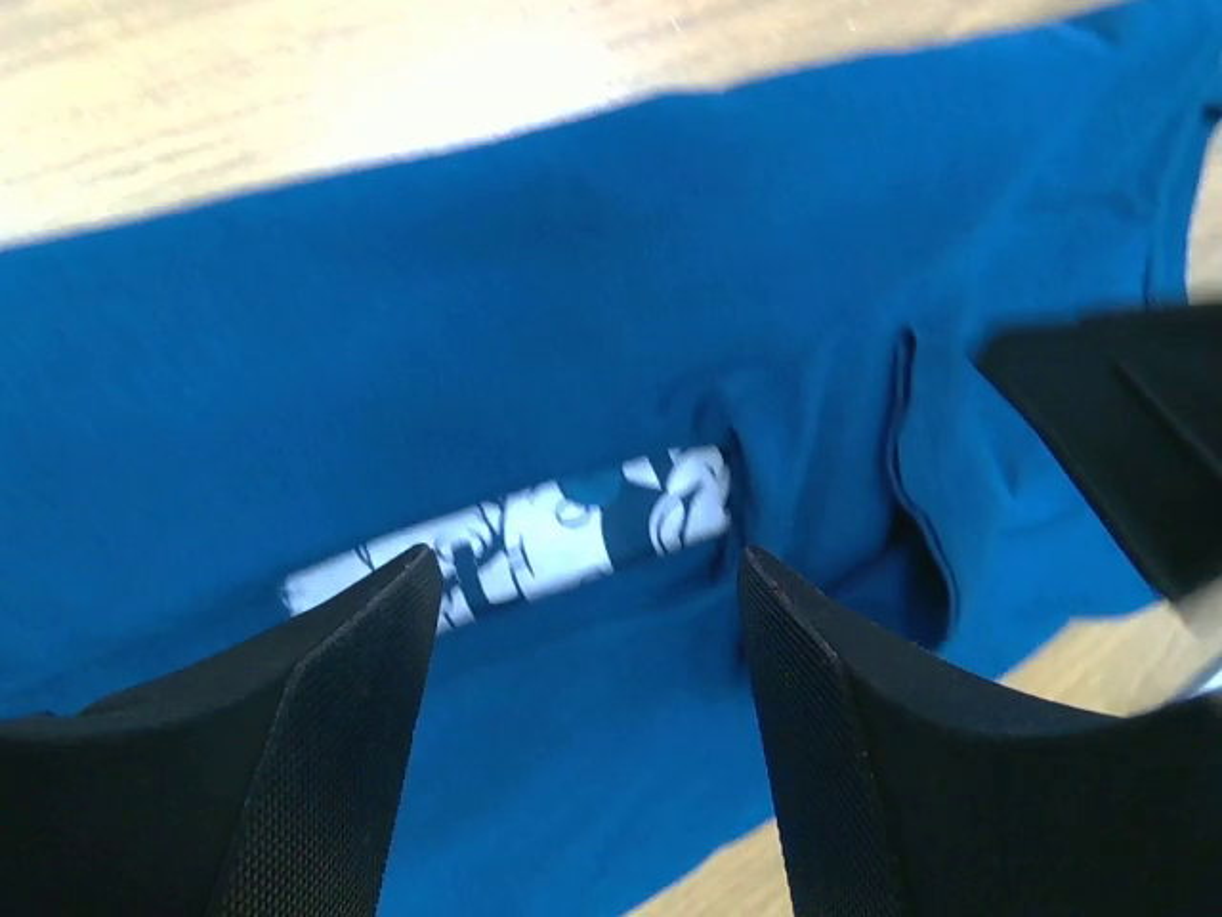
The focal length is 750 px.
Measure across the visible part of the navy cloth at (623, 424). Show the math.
Real span ≈ 22.0 cm
Edge pixels: (563, 124), (708, 851)
Apparent span = √((708 − 563)² + (851 − 124)²) = 741 px
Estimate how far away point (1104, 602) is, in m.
0.298
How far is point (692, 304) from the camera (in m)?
0.196
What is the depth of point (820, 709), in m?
0.089
